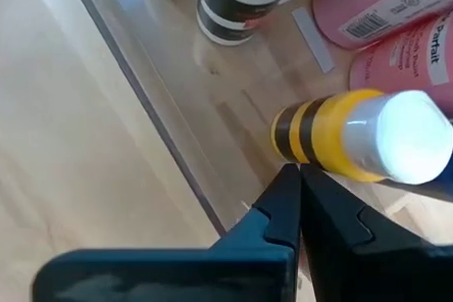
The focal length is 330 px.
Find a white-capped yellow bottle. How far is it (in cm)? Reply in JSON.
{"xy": [374, 135], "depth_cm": 9.3}
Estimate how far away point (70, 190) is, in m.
0.160
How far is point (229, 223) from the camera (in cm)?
17.9
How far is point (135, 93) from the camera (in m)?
0.169
